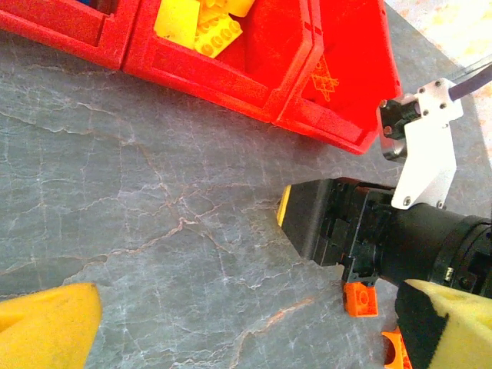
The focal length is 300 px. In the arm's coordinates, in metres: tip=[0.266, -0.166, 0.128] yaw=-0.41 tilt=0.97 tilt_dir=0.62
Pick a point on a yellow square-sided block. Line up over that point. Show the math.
Yellow square-sided block: at (216, 34)
Spot straight below the gripper: (134, 294)
Error right in the picture: about 0.042 m
Error up in the picture: about 0.215 m
Picture right, in the arm's axes = (cos(yaw), sin(yaw)) = (cos(-0.41), sin(-0.41)) = (0.917, -0.399)
Picture up, in the arm's axes = (-sin(yaw), cos(yaw)) = (0.399, 0.917)
Move = error right * picture right + error up * picture up = 0.042 * (0.917, -0.399) + 0.215 * (0.399, 0.917) = (0.124, 0.180) m
New position = tip + move = (0.266, -0.166) + (0.124, 0.180) = (0.390, 0.014) m
Length of the move = sqrt(0.124^2 + 0.180^2) = 0.219 m
Already lined up (within 0.02 m)? 0.219 >= 0.02, so no
